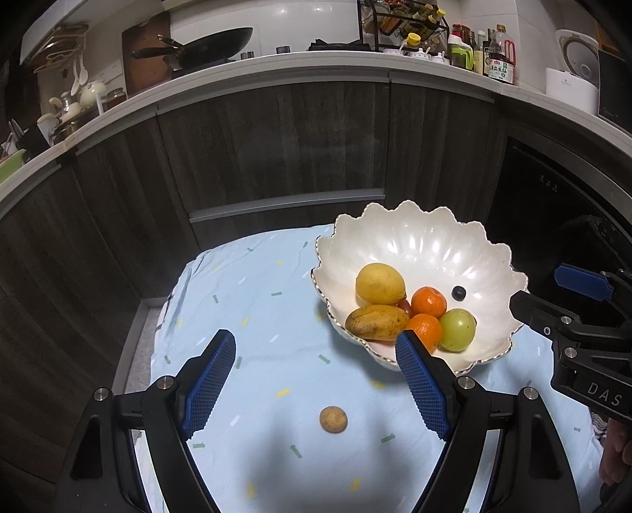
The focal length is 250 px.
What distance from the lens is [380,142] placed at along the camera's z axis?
1.944 feet

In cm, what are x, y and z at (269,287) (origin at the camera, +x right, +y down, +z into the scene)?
(-6.6, 4.4, 35.0)

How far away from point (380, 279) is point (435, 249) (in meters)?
0.153

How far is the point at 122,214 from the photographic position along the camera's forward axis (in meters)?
0.612

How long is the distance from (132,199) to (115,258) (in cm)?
29.0

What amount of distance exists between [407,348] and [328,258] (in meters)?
0.225

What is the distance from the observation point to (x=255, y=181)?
0.629 m

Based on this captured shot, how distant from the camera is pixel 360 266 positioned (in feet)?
1.164

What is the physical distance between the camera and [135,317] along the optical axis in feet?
2.607

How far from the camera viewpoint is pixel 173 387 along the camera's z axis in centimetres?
6.5

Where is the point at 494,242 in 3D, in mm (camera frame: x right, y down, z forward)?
(620, -56, 700)

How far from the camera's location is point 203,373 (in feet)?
0.247

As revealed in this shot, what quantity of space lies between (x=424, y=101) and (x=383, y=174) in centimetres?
24.5

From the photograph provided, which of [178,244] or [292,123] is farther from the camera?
[178,244]

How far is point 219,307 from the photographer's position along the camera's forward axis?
321 mm

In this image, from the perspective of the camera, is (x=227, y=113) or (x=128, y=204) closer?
(x=227, y=113)

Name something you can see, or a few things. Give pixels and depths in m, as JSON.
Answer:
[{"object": "blue cloth", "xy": [253, 299], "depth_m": 0.333}, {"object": "bowl", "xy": [419, 243], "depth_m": 0.375}]

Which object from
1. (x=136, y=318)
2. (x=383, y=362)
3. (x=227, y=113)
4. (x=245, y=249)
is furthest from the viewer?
(x=136, y=318)
